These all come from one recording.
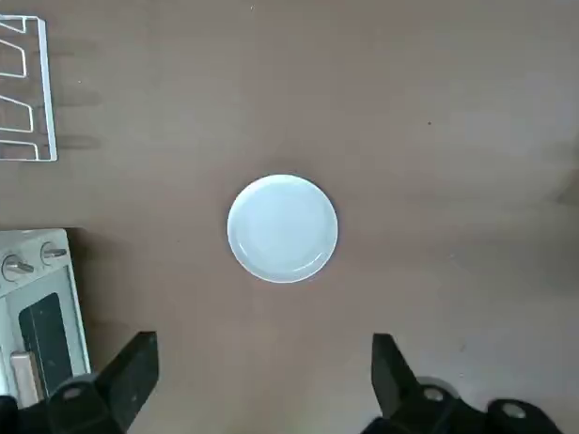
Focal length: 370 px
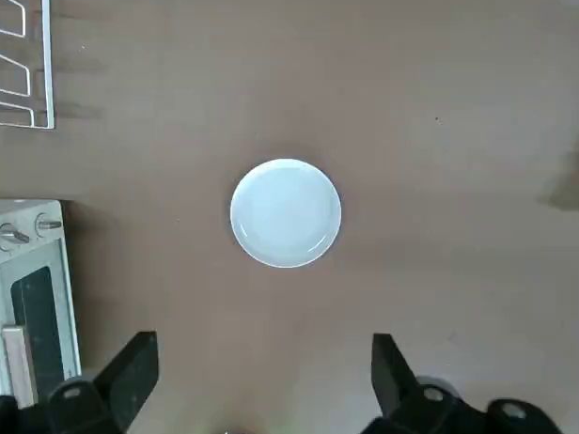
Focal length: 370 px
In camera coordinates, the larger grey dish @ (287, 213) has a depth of 62 cm.
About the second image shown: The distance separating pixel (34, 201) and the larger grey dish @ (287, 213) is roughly 41 cm.
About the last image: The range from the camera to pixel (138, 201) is 63 cm.
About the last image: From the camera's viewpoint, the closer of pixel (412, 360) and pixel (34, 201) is pixel (34, 201).
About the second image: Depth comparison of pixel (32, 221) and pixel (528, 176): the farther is pixel (528, 176).
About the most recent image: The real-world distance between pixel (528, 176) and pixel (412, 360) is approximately 39 cm.
